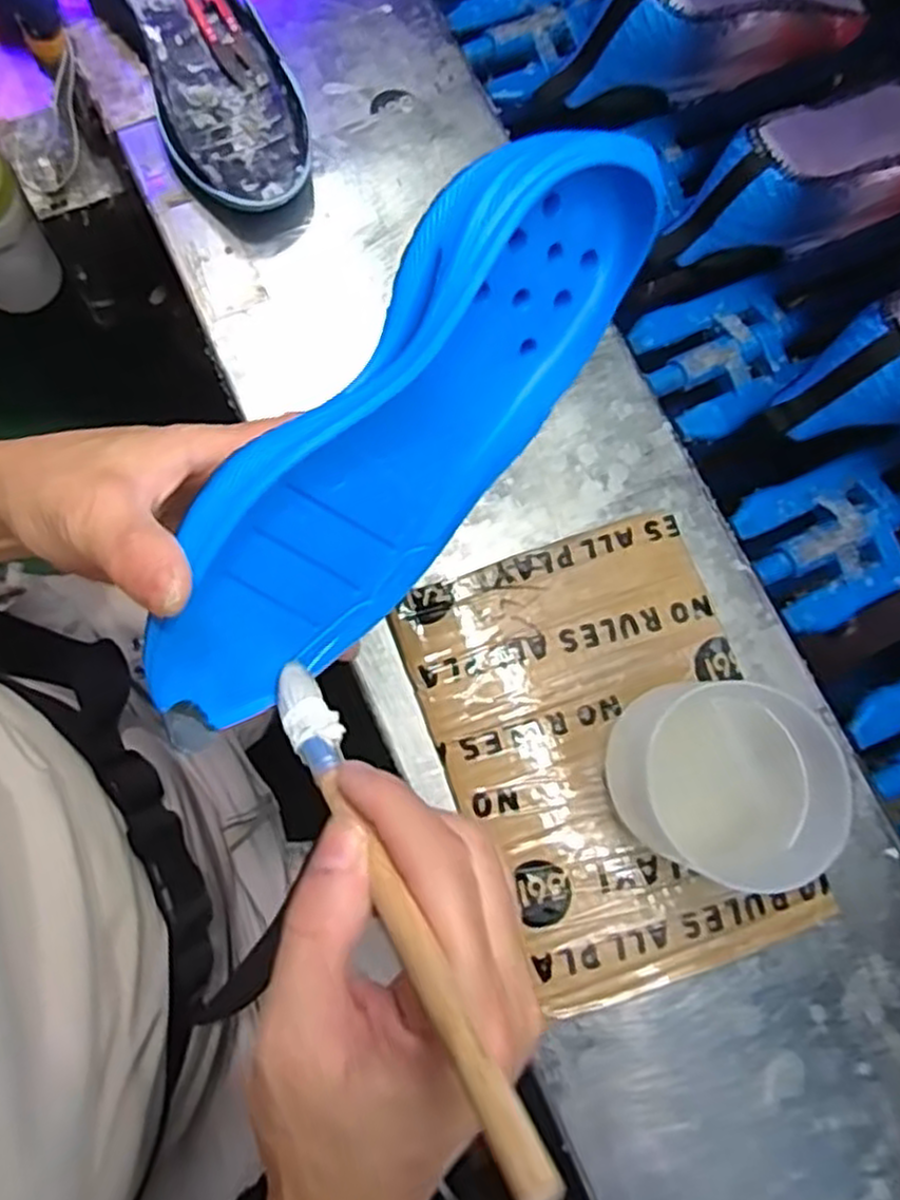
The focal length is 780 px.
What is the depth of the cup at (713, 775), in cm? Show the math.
Edge pixels: (606, 787), (853, 787)
Physical size ≈ 12.3 cm
Size in the image = 853 - 606 = 247 px
Distance = focal length * physical size / size in the image = 780 * 12.3 / 247 = 38.8 cm
